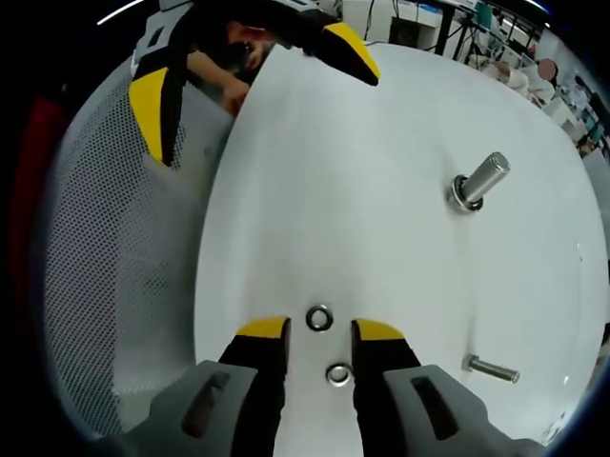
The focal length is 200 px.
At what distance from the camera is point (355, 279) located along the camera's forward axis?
0.139 metres

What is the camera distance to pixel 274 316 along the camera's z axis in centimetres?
13.6

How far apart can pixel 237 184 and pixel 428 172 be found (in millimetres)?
177

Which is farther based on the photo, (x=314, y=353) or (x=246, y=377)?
(x=314, y=353)

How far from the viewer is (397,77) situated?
0.215 metres

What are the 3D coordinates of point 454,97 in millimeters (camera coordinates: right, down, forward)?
(216, -206, 198)

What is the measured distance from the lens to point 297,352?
12.6cm

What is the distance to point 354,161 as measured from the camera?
17.0 centimetres

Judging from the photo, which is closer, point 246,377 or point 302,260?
point 246,377

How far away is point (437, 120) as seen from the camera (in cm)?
18.2

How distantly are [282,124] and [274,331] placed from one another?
19.6 centimetres

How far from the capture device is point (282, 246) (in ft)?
0.499

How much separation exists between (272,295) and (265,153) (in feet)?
0.428

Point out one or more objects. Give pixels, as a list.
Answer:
- grey mesh chair (115, 287)

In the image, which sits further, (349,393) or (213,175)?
(213,175)

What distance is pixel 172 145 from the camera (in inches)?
2.48

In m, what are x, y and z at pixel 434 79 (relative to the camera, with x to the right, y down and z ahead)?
(0.201, -0.252, 0.214)
